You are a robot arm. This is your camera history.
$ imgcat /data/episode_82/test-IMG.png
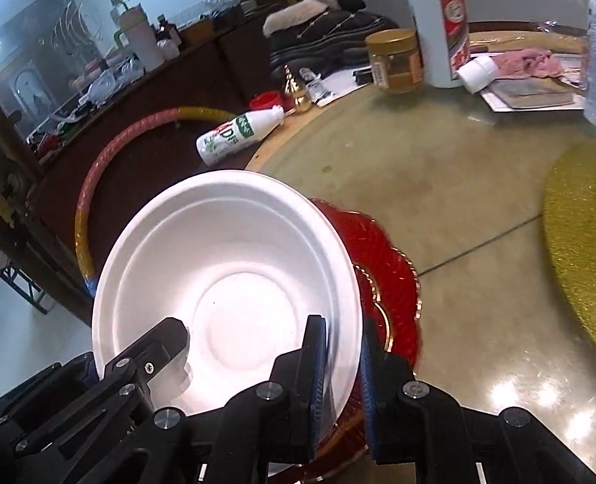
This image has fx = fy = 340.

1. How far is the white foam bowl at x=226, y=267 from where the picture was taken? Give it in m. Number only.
0.176
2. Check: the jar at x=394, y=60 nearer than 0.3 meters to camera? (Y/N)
N
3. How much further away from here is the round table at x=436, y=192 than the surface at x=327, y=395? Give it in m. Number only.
0.209
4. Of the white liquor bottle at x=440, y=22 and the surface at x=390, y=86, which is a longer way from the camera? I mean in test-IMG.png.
surface at x=390, y=86
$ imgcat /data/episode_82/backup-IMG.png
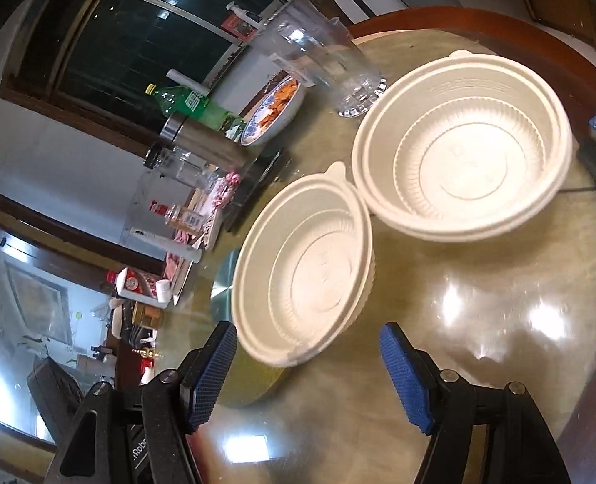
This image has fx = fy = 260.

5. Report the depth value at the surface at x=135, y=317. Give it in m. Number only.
0.562
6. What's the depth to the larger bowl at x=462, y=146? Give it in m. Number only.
0.154
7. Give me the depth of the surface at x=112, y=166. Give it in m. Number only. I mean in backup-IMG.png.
1.417
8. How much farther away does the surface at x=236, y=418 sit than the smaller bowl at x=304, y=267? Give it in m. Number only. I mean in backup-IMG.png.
0.046
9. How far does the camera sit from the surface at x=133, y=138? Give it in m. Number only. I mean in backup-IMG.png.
1.337
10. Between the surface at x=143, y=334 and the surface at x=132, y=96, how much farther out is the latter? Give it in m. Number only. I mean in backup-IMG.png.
0.528
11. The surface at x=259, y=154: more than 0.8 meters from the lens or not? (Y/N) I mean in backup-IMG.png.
N
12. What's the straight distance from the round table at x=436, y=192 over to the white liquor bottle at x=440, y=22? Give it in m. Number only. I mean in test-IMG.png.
0.233
